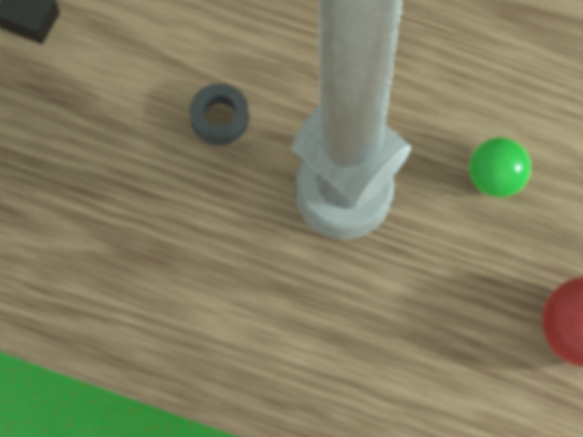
The block at (26, 13) sits 114.1 centimetres from the camera.
The camera is separated from the point at (562, 339) by 101.3 centimetres.
Between the point at (360, 181) and the point at (295, 175), the one that lies farther from the camera is the point at (295, 175).
The ball at (500, 166) appears at a camera distance of 106.8 centimetres.
The camera is separated from the point at (409, 192) by 111.6 centimetres.
The depth at the point at (362, 31) is 72.5 centimetres.
